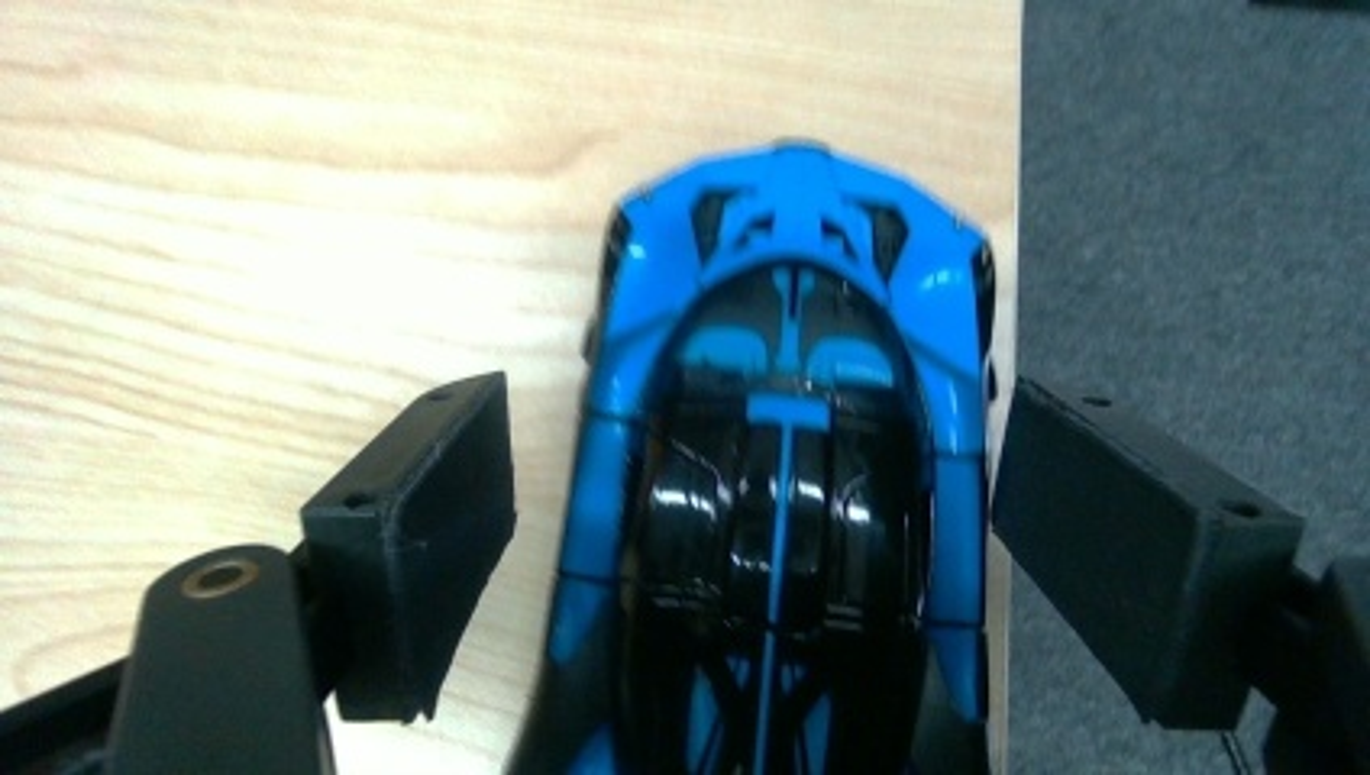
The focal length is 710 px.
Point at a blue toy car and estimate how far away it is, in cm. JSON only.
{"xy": [725, 450], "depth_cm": 8.4}
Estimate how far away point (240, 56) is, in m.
0.173
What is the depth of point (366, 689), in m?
0.069
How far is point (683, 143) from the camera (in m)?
0.158
